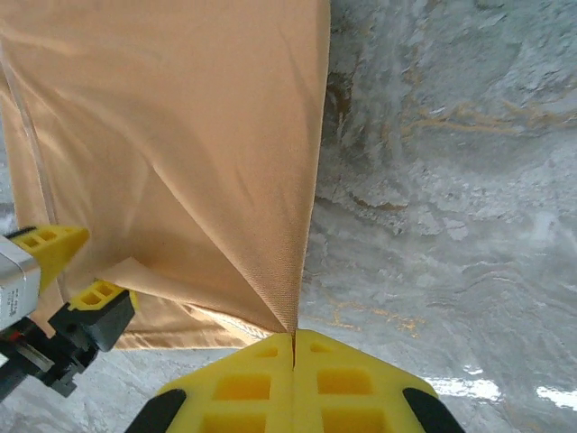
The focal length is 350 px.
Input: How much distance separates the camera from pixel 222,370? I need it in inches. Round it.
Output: Approx. 3 in
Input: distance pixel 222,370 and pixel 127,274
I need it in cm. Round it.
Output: Approx. 21 cm
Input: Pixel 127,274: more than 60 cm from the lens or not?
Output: No
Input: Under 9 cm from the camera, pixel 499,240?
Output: No
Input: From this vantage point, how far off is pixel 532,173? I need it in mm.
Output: Approx. 204 mm
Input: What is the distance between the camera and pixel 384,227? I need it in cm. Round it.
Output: Approx. 24 cm
